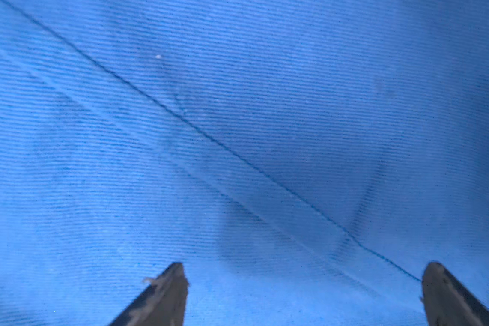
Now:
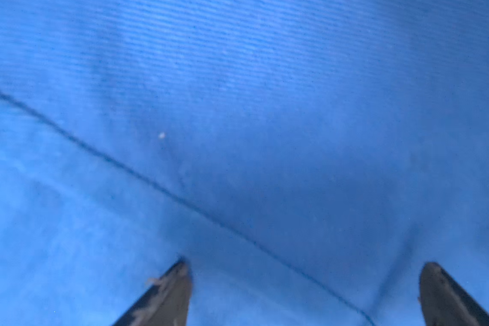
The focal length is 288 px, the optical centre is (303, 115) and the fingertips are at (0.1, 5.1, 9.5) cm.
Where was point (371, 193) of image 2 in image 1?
[343, 115]
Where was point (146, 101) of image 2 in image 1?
[145, 28]
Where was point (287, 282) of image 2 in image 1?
[273, 197]
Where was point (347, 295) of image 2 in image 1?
[329, 212]
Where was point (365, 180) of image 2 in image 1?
[336, 102]
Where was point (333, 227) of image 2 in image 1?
[310, 145]
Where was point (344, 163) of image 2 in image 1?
[316, 87]
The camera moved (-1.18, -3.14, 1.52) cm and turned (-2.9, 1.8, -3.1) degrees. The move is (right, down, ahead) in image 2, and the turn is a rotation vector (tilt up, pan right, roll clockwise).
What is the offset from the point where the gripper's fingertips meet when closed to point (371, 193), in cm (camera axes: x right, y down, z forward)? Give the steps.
In image 1: (343, 115)
Lens distortion: small
Without the rotation = (343, 115) rotated by (2.9, -1.8, 3.1) degrees = (334, 102)
Disparity in y = 102 - 193 = -91 px
Pixels from centre = 102 - 115 = -13 px
Depth = (focal length * move down - pixels from centre * move ahead) / disparity = (288 * (-3.14) - (-13) * 1.52) / (-91) = (-904.32 - (-19.76)) / (-91) = -884.56 / (-91) = 9.7 cm
Right of the camera = (x - centre x) * depth / focal length = (371 - 303) * 9.7 / 288 = 2.3 cm
Down from the camera = (y - centre y) * depth / focal length = (193 - 115) * 9.7 / 288 = 2.6 cm
Offset = (right, down, depth) - fingertips = (2.3, 2.6, 9.7) - (0.1, 5.1, 9.5) = (2.2, -2.5, 0.2) cm
If I closed now, would that point be between the fingertips? no
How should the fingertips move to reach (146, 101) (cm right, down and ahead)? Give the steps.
In image 1: (145, 28)
Lens distortion: small
Without the rotation = (145, 28) rotated by (2.9, -1.8, 3.1) degrees = (136, 1)
Disparity in y = 1 - 101 = -100 px
Pixels from centre = 1 - 115 = -114 px
Depth = (focal length * move down - pixels from centre * move ahead) / disparity = (288 * (-3.14) - (-114) * 1.52) / (-100) = (-904.32 - (-173.28)) / (-100) = -731.04 / (-100) = 7.3 cm
Right of the camera = (x - centre x) * depth / focal length = (146 - 303) * 7.3 / 288 = -4.0 cm
Down from the camera = (y - centre y) * depth / focal length = (101 - 115) * 7.3 / 288 = -0.4 cm
Offset = (right, down, depth) - fingertips = (-4.0, -0.4, 7.3) - (0.1, 5.1, 9.5) = (-4.1, -5.5, -2.2) cm
If I closed now, would that point be between the fingertips? no
